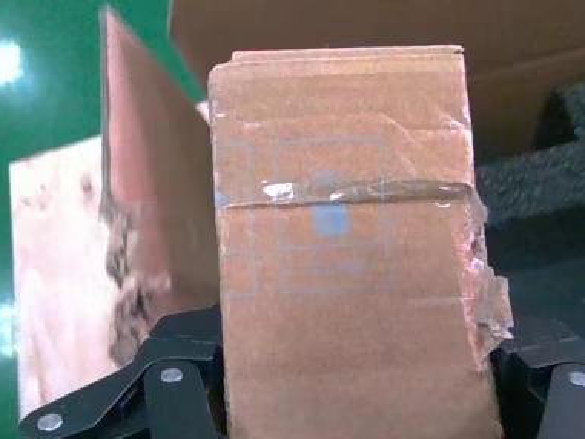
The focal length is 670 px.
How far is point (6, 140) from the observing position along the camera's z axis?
0.576 metres

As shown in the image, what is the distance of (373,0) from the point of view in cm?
36.2

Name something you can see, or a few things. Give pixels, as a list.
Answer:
- box [346, 329]

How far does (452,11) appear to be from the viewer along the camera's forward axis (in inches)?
14.85

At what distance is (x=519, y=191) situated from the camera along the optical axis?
41.6cm

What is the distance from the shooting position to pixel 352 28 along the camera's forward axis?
378mm

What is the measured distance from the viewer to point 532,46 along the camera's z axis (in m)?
0.413

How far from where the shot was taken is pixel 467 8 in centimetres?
37.7

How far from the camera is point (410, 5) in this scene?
36.8 cm
